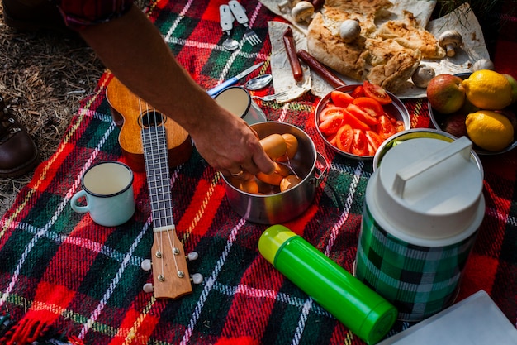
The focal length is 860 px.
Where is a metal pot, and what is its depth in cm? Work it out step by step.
Position in the image: (289, 197)
Edge pixels: (253, 221), (311, 140)
Apparent span = sqrt((311 - 253)^2 + (221 - 140)^2) = 100 px
Physical span: about 17.1 cm
Depth = focal length * physical span / apparent span = 860 * 17.1 / 100 = 147.1 cm
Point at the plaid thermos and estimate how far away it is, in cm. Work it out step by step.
Position in the image: (419, 223)
Edge pixels: (400, 318), (439, 141)
Apparent span = sqrt((439 - 400)^2 + (318 - 141)^2) = 181 px
Physical span: about 25.3 cm
Depth = focal length * physical span / apparent span = 860 * 25.3 / 181 = 120.2 cm
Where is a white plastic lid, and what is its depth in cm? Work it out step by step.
Position in the image: (429, 187)
Edge pixels: (377, 187), (481, 188)
Apparent span = sqrt((481 - 377)^2 + (188 - 187)^2) = 104 px
Physical span: about 14.4 cm
Depth = focal length * physical span / apparent span = 860 * 14.4 / 104 = 119.1 cm
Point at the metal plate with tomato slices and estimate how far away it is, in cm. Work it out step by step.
Position in the image: (359, 126)
Edge pixels: (316, 129), (409, 115)
Apparent span = sqrt((409 - 316)^2 + (129 - 115)^2) = 94 px
Physical span: about 17.6 cm
Depth = focal length * physical span / apparent span = 860 * 17.6 / 94 = 161.0 cm
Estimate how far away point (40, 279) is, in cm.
145.1
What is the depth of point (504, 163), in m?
1.559
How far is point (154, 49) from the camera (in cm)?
120.4
